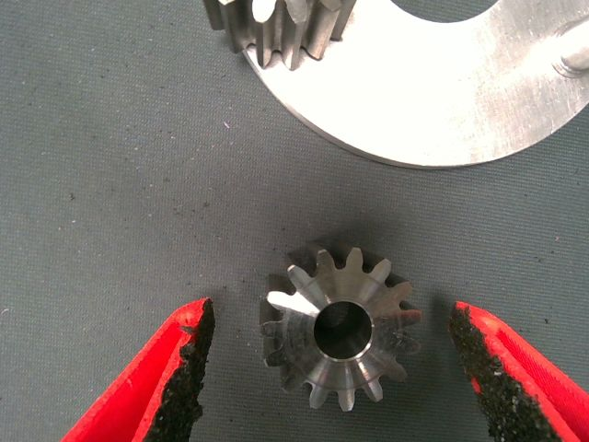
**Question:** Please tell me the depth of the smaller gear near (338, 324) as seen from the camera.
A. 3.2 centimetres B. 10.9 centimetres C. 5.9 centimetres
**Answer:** B.

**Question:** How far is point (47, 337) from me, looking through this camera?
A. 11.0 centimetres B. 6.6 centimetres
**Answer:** A.

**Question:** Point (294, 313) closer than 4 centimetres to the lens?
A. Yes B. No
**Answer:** B.

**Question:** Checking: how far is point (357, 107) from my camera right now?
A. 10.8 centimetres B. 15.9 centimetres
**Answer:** A.

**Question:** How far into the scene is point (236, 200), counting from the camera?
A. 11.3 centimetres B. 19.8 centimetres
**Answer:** A.

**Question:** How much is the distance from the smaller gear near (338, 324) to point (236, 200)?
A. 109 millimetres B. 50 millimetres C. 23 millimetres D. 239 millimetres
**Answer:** B.

